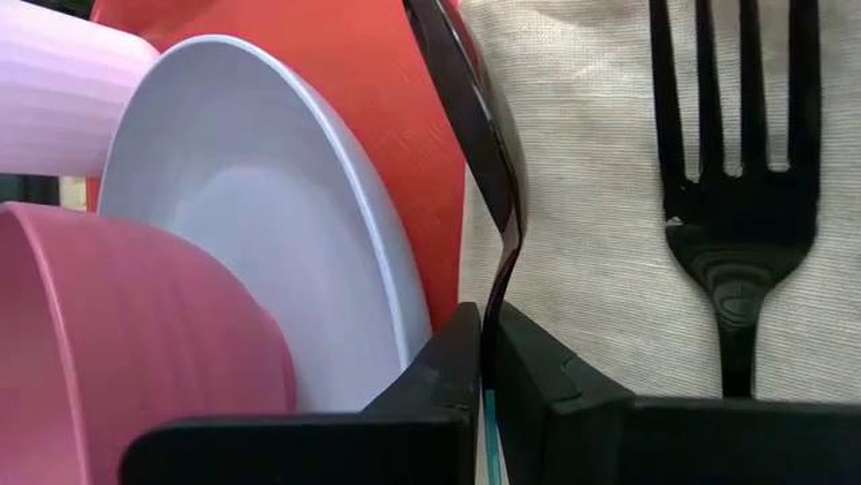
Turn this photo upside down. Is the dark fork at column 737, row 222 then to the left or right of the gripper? left
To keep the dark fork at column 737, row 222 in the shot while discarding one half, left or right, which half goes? left
